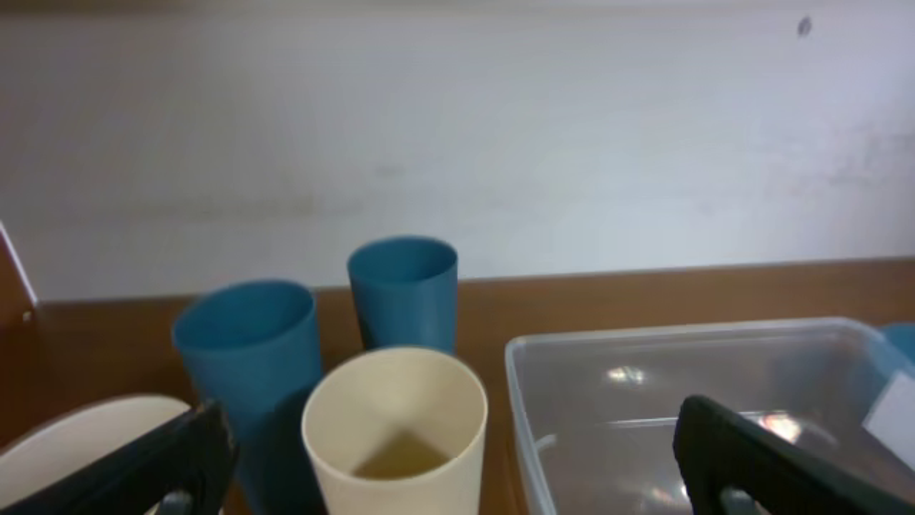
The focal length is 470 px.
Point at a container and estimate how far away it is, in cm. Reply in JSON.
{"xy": [798, 372], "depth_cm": 41.5}
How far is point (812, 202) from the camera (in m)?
0.69
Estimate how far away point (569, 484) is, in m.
0.38
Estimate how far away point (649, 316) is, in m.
0.60
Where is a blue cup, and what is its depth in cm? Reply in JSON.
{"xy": [402, 269], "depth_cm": 42.1}
